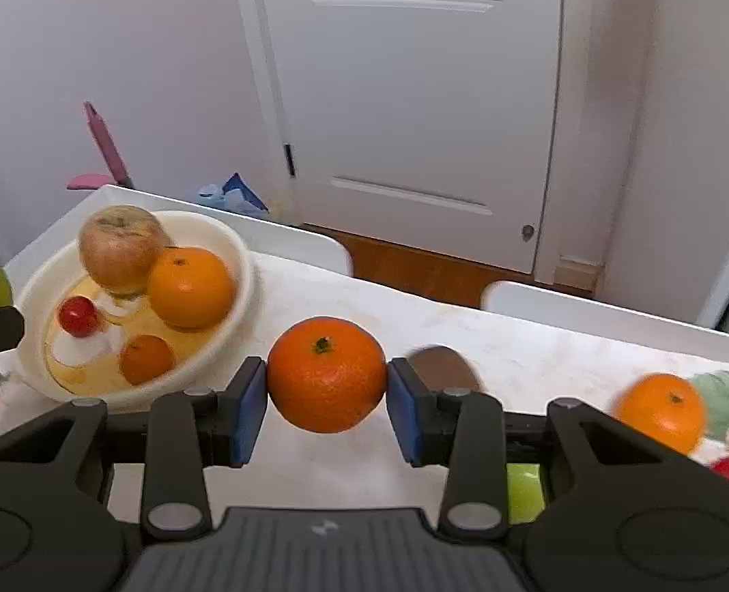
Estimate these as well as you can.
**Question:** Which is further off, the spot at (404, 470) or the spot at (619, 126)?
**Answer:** spot at (619, 126)

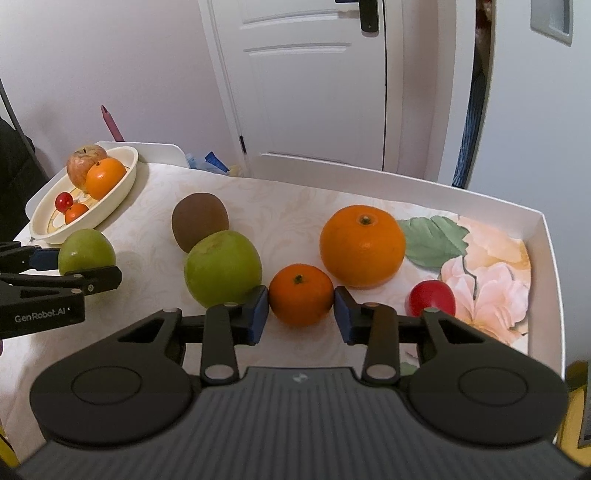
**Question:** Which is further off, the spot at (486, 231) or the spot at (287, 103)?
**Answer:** spot at (287, 103)

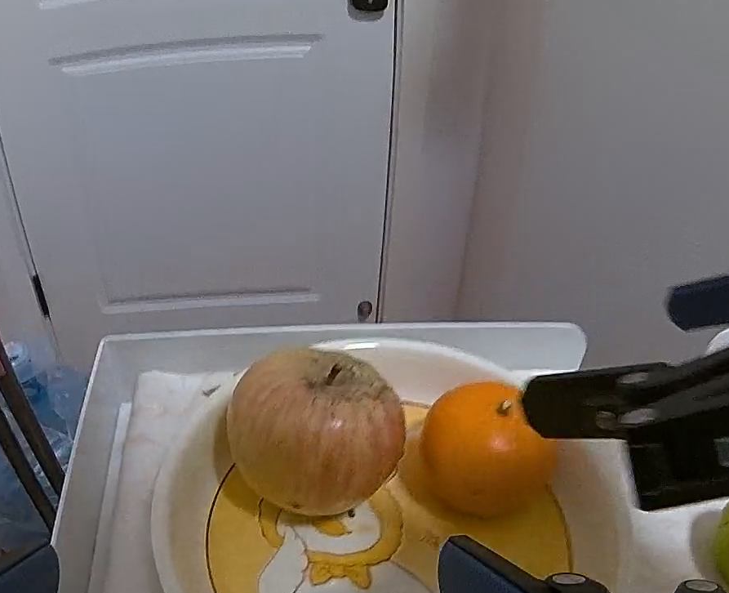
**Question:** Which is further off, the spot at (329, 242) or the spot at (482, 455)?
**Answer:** spot at (329, 242)

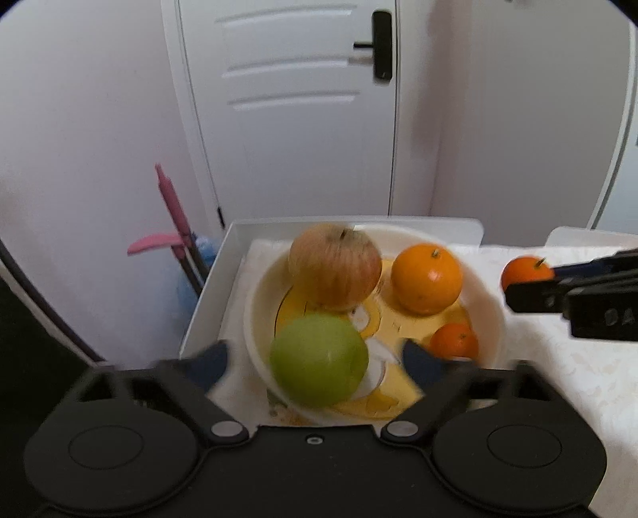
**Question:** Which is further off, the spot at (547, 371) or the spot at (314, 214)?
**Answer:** spot at (314, 214)

